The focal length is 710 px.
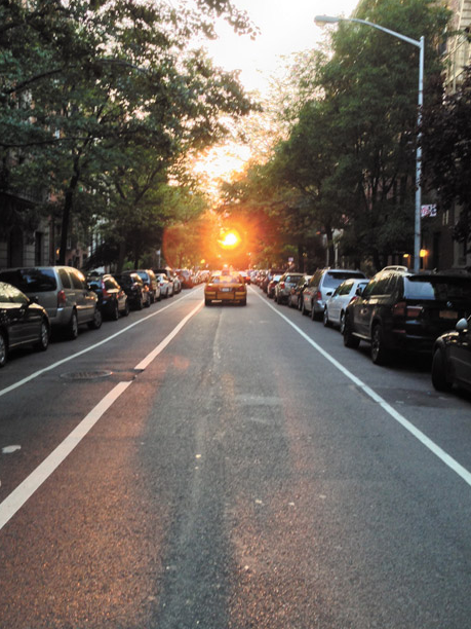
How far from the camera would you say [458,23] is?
29.1 meters

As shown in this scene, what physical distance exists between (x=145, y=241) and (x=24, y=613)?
1707 inches

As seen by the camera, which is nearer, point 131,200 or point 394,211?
point 394,211

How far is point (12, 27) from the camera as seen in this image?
518 inches

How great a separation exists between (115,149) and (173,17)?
976 cm

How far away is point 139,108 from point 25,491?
1649cm

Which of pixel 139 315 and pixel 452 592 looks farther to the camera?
pixel 139 315

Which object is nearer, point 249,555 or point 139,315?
point 249,555

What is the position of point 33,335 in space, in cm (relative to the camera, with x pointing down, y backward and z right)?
(42, -1394, -401)

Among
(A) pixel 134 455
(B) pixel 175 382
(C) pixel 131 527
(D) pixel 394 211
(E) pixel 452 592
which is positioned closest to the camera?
(E) pixel 452 592

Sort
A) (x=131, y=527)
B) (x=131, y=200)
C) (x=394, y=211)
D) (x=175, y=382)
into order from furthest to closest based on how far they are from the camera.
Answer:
(x=131, y=200), (x=394, y=211), (x=175, y=382), (x=131, y=527)

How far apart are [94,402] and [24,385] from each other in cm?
183

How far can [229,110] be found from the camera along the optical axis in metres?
15.9

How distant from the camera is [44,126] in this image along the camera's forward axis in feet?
71.0

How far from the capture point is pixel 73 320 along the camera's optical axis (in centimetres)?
1722

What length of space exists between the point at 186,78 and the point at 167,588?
43.6ft

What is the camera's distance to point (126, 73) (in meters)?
15.5

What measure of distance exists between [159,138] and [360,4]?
46.4ft

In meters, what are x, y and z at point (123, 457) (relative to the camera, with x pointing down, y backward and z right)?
(1.25, -6.21, -0.98)

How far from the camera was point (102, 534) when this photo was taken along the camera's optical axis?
4439 mm

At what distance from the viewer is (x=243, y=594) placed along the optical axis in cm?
366

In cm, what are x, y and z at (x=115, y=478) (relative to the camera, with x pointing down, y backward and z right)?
(129, -561, -95)

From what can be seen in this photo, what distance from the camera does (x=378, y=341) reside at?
1304 cm
